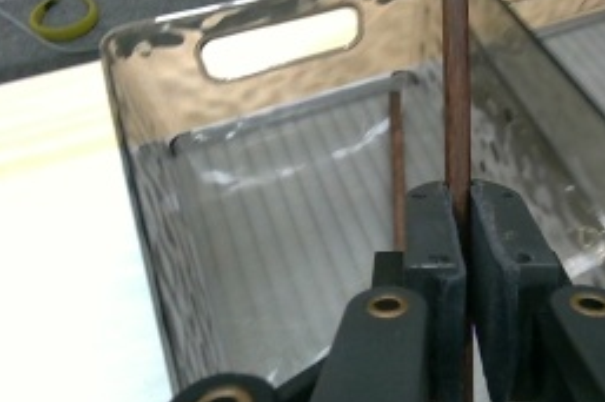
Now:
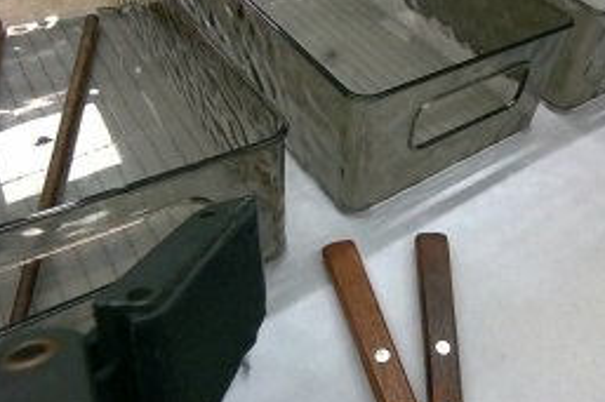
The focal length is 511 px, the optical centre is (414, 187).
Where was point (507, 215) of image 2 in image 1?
out of view
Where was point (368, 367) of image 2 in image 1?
out of view
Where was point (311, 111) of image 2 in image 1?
out of view
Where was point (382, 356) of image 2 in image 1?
out of view
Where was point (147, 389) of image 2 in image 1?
on the gripper
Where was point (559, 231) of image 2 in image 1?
out of view
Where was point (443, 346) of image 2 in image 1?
out of view
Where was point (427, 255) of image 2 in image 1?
out of view
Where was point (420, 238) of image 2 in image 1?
out of view
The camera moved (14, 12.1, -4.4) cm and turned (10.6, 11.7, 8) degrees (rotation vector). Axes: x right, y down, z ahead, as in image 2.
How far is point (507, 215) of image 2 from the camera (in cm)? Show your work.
Match in image 1: out of view, so can't triangulate
Depth by eye ≈ 28.2 cm
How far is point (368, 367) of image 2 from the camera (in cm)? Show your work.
Match in image 1: out of view, so can't triangulate
Depth by eye ≈ 20.3 cm
